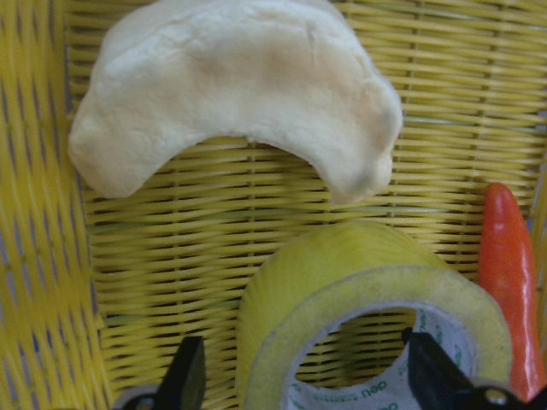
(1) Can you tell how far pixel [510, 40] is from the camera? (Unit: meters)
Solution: 0.198
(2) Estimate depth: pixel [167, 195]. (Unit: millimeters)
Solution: 201
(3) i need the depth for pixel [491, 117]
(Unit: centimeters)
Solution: 21.0
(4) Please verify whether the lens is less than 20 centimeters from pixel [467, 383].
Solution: yes
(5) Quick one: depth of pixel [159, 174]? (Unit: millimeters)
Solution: 196
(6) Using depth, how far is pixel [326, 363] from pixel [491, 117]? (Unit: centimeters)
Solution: 16.7
